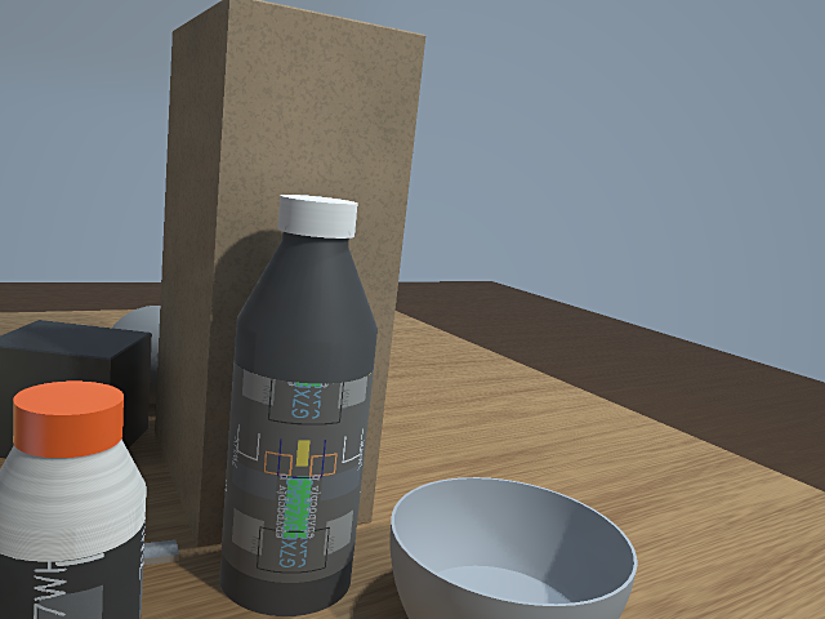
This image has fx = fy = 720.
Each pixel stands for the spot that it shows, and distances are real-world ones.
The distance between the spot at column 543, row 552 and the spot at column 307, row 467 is 12.7 cm.
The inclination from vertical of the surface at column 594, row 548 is 12°.
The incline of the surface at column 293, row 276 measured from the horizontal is 65°.
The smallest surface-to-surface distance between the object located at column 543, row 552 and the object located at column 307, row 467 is 1.5 cm.
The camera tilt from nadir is 78°.
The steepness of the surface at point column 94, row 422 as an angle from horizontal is 90°.
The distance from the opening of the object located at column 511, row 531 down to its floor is 3.8 cm.
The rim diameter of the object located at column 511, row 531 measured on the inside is 9.6 cm.
